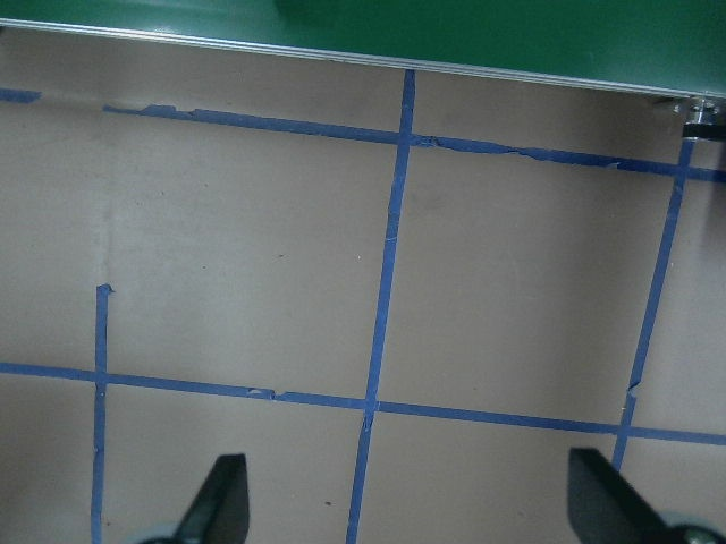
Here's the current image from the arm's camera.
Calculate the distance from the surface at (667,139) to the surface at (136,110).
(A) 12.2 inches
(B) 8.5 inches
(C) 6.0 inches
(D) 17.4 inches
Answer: (D) 17.4 inches
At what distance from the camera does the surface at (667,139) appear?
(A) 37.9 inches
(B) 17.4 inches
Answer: (B) 17.4 inches
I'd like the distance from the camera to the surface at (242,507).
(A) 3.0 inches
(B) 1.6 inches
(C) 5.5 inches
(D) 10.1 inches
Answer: (C) 5.5 inches
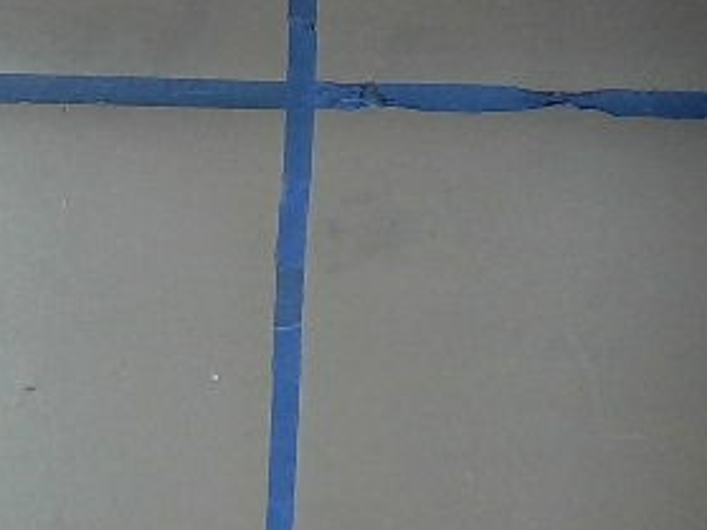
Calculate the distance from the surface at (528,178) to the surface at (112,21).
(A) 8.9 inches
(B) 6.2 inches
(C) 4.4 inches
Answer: (B) 6.2 inches
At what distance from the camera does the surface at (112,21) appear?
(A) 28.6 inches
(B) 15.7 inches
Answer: (B) 15.7 inches
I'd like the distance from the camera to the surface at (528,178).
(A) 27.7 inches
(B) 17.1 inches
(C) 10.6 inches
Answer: (B) 17.1 inches
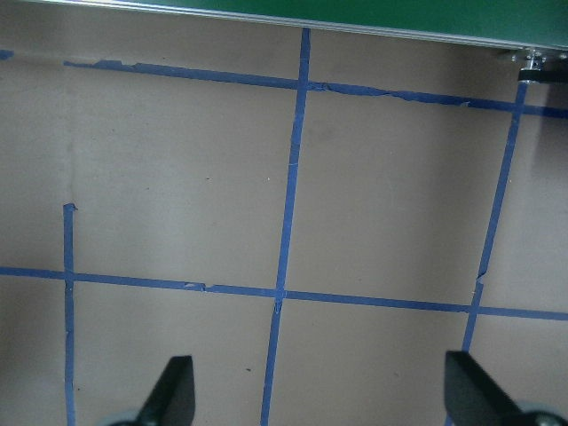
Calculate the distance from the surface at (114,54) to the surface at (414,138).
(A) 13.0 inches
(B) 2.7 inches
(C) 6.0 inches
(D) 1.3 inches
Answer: (A) 13.0 inches
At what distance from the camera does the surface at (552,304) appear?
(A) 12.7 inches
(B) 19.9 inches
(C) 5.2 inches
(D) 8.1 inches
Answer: (B) 19.9 inches
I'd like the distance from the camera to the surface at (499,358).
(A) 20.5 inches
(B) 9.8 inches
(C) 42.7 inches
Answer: (A) 20.5 inches
